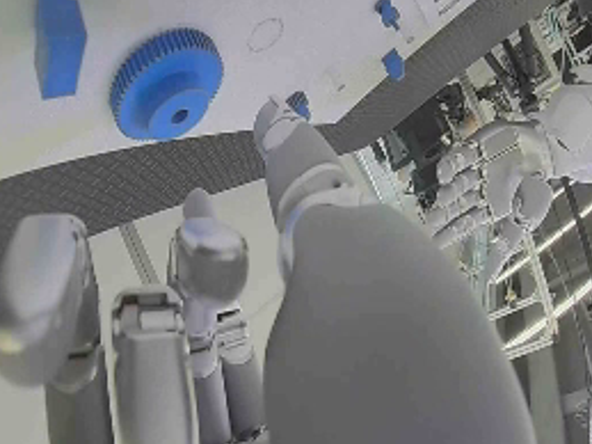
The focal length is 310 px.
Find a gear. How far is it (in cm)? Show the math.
Location: (165, 85)
Endpoints: (122, 131), (211, 42)
Span in the image = sqrt((211 - 122)^2 + (131 - 42)^2) = 126 px
True span ≈ 5.7 cm
Distance from the camera = focal length * true span / span in the image = 310 * 5.7 / 126 = 14.0 cm
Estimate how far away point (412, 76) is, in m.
0.44
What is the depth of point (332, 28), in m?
0.20
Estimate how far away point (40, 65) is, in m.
0.07
